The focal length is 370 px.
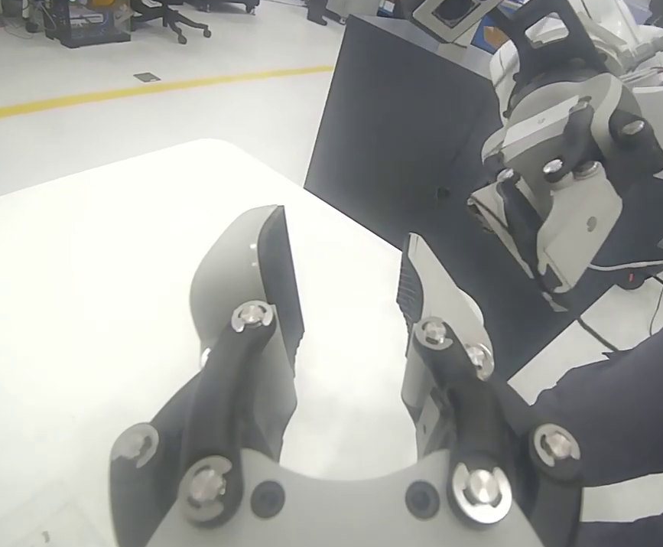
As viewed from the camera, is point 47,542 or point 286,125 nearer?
point 47,542

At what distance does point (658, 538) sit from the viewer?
1.752ft

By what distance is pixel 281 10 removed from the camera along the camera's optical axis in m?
4.615

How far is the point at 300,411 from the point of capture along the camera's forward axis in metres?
0.382

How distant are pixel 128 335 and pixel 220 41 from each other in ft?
11.652

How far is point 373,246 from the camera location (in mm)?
601

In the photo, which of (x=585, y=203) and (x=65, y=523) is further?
(x=65, y=523)

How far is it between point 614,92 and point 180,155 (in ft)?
2.083

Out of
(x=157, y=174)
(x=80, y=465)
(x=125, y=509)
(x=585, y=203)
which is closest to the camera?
(x=125, y=509)

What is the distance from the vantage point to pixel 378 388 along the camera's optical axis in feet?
1.391

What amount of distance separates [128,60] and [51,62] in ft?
1.497

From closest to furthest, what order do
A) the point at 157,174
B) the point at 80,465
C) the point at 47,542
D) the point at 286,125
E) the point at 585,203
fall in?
the point at 585,203
the point at 47,542
the point at 80,465
the point at 157,174
the point at 286,125

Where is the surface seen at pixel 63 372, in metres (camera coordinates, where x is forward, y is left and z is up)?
(0.346, 0.248, -0.091)

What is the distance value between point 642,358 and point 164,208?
0.823 meters

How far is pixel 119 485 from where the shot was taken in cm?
7.0

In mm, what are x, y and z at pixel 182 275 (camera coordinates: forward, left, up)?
(460, 184, -2)

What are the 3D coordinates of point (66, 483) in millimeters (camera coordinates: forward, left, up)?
(290, 205, -163)

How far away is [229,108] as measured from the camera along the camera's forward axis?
2.318 m

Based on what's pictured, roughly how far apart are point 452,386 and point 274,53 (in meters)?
3.871

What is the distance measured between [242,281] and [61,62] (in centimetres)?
286.7

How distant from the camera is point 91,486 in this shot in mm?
294

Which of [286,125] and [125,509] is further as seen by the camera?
[286,125]

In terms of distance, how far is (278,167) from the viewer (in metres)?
1.996
